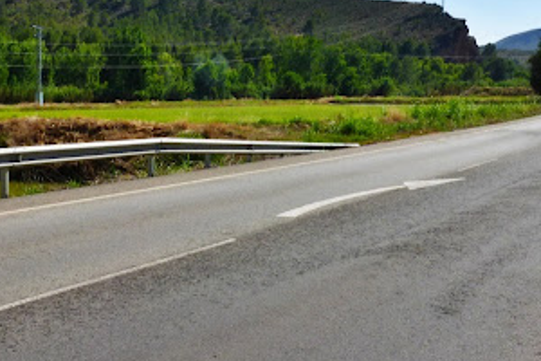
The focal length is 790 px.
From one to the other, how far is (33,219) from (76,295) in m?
4.22

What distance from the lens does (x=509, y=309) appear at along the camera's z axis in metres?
6.62

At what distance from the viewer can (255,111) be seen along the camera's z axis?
5837 cm

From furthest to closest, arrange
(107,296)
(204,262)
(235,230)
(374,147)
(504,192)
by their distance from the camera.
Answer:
(374,147), (504,192), (235,230), (204,262), (107,296)

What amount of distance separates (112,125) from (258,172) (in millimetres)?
13386

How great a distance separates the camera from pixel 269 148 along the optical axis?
21.0 m

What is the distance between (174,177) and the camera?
16.0m

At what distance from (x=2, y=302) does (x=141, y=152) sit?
33.2ft

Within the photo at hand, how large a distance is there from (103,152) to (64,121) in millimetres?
15040

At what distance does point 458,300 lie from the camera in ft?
22.4

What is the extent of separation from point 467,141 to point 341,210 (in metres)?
17.0

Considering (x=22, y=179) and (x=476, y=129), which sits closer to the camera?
(x=22, y=179)

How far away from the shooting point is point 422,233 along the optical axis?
9.90 metres

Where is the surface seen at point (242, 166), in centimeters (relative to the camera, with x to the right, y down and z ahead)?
(-65, -32, 1815)

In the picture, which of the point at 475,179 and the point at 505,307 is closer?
the point at 505,307

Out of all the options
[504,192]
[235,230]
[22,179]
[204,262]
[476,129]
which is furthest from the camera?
[476,129]

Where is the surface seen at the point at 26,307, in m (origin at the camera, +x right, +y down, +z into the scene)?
(-1.92, 1.00, 6.18)

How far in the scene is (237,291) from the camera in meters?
6.89

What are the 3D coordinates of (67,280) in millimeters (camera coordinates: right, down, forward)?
(-1828, 900, 7090)

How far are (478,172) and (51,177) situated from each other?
1052 centimetres

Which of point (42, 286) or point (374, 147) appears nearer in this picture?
point (42, 286)

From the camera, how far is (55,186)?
60.0 ft

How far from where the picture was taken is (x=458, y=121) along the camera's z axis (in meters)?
39.3
